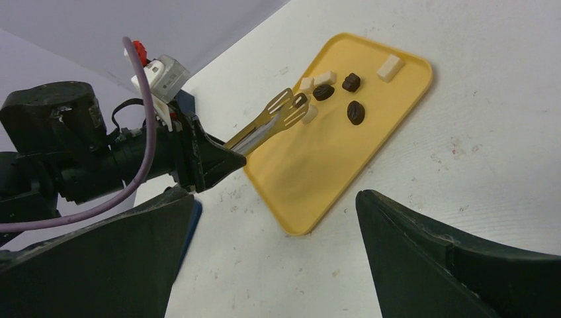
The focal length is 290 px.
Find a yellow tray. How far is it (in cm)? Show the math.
Position in the image: (302, 168)
Edges: (266, 202), (391, 48)
Span in the image = sqrt((391 - 266)^2 + (202 - 48)^2) = 198 px
True span: about 30.9 cm
Distance from the camera = focal length * true span / span in the image = 290 * 30.9 / 198 = 45.3 cm
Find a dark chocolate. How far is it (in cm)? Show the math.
Position in the image: (355, 109)
Edges: (356, 101), (356, 124)
Span in the image = 124 - 101 = 23 px
True span: about 3.4 cm
Distance from the camera = focal length * true span / span in the image = 290 * 3.4 / 23 = 42.9 cm
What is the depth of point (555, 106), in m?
0.275
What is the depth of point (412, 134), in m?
0.361
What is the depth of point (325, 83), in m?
0.479
